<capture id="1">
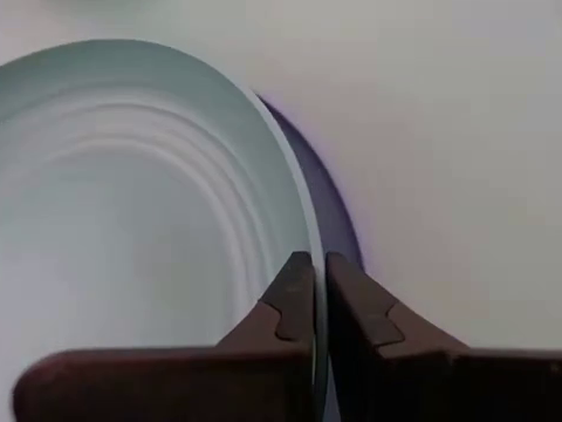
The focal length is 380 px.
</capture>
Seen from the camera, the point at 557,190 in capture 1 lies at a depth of 6 inches.
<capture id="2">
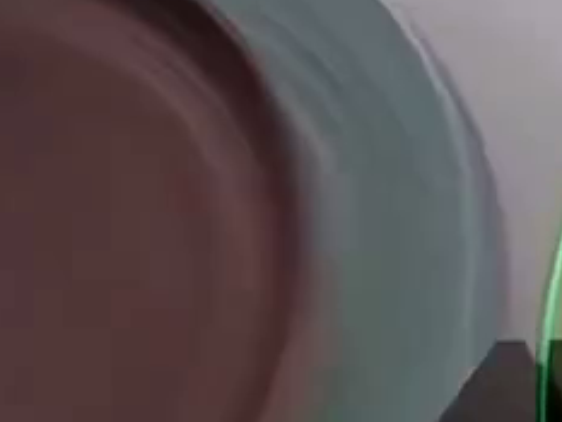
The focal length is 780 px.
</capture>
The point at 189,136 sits 9 inches from the camera.
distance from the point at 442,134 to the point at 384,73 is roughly 1 inch
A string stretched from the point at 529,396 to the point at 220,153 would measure 6 inches.
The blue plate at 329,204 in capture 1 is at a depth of 7 inches.
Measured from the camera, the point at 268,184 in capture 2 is 8 inches away.
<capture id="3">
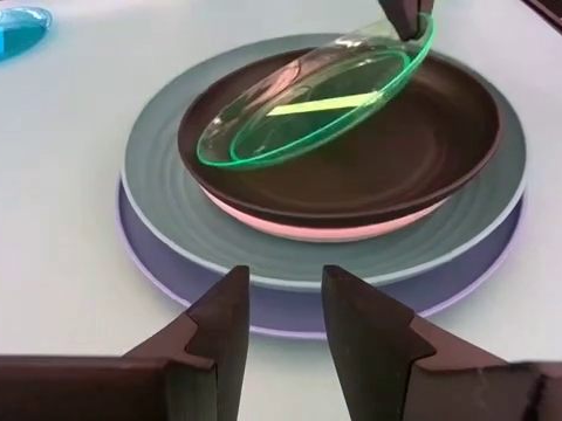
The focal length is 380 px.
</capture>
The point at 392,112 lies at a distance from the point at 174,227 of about 7 inches.
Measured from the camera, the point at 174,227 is 8 inches away.
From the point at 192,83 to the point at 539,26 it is 13 inches.
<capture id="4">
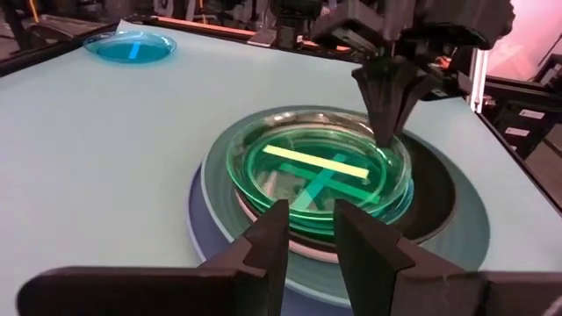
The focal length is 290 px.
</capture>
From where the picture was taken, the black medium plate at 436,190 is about 9 inches away.
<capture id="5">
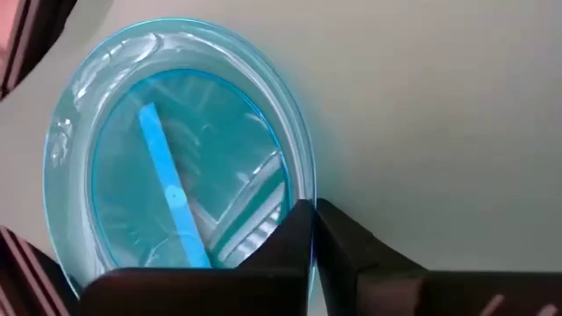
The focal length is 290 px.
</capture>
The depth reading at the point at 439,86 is 3 inches.
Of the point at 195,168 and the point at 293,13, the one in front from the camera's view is the point at 293,13.
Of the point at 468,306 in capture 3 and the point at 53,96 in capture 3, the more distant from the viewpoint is the point at 53,96 in capture 3.
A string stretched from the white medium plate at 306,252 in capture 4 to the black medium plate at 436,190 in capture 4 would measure 5 inches.
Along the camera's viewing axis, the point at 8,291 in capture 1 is 6 inches out.
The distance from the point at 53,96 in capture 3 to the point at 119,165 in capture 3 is 6 inches.
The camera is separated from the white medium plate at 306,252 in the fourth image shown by 7 inches.
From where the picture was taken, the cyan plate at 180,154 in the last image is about 5 inches away.
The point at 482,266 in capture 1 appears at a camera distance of 6 inches.
